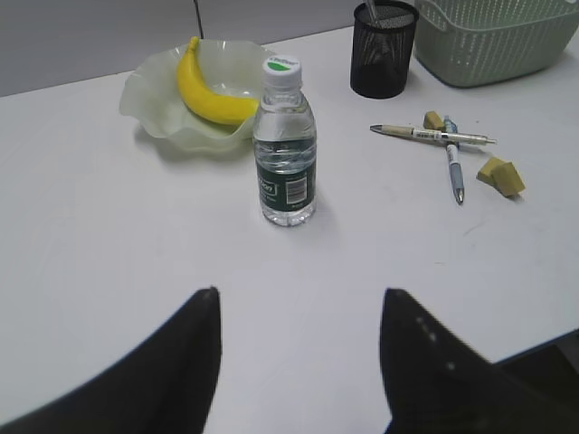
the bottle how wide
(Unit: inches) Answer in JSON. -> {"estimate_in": 2.2}
